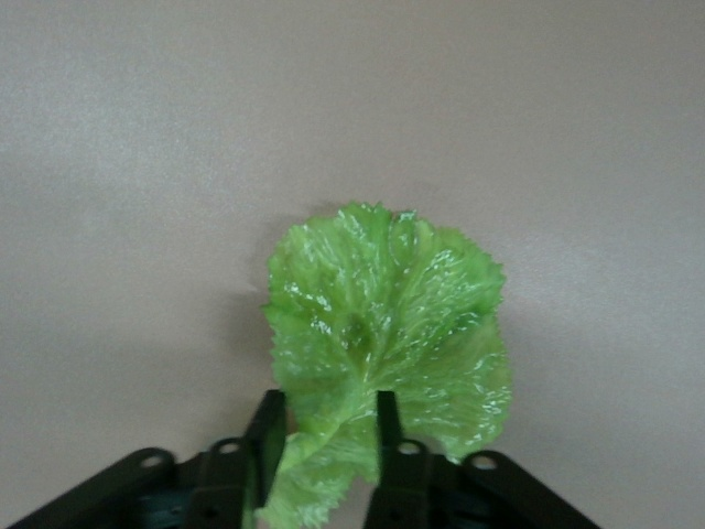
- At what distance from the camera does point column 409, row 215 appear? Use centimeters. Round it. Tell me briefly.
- Estimated at 19 cm.
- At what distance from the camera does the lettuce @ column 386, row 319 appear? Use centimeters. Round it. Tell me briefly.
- Estimated at 18 cm.
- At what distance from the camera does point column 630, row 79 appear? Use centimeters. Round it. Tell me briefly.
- Estimated at 21 cm.
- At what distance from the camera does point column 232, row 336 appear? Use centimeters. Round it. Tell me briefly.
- Estimated at 19 cm.
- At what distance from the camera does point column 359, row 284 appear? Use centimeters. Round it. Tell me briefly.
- Estimated at 18 cm.
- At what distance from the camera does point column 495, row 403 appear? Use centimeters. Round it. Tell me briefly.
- Estimated at 19 cm.
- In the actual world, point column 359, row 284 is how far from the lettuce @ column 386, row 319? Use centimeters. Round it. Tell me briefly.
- Close to 2 cm.
